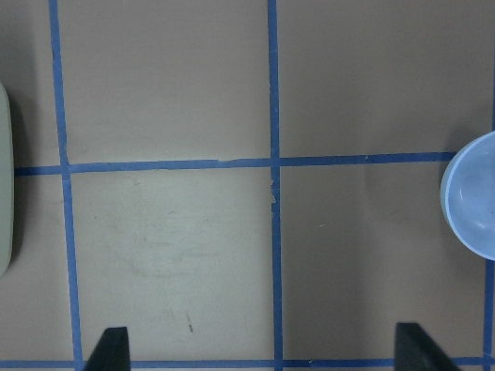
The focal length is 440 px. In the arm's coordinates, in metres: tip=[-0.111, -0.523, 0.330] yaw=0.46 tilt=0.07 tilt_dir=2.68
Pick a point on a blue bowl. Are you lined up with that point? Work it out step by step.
Blue bowl: pixel (482, 181)
Going straight down, the gripper lands at: (250, 211)
Gap right in the image ≈ 0.250 m
Gap up in the image ≈ 0.030 m
Image right, in the arm's axes = (cos(yaw), sin(yaw)) = (cos(0.46), sin(0.46)) = (0.896, 0.444)
Image up, in the arm's axes = (-sin(yaw), cos(yaw)) = (-0.444, 0.896)
Move = gap right × image right + gap up × image up = 0.250 × (0.896, 0.444) + 0.030 × (-0.444, 0.896) = (0.211, 0.138) m
Target = tip + move = (-0.111, -0.523) + (0.211, 0.138) = (0.100, -0.385) m
Length of the move = √(0.211² + 0.138²) = 0.252 m
Lined up (within 0.02 m)? 0.252 ≥ 0.02, so no
